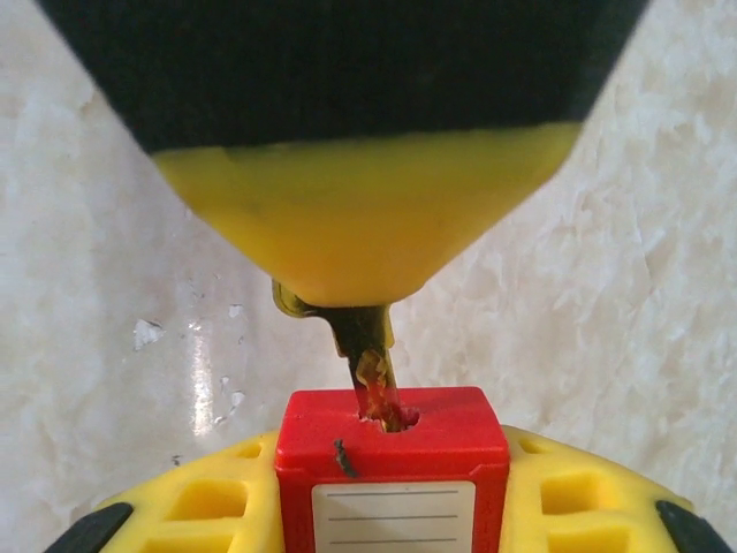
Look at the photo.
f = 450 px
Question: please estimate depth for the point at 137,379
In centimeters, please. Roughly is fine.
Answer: 22 cm

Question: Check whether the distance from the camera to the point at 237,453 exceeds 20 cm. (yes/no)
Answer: No

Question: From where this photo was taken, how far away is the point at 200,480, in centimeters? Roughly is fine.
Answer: 7 cm

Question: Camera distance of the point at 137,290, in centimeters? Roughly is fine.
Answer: 21 cm

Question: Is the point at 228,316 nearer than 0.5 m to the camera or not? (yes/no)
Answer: Yes

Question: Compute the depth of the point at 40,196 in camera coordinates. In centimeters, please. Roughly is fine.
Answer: 19 cm

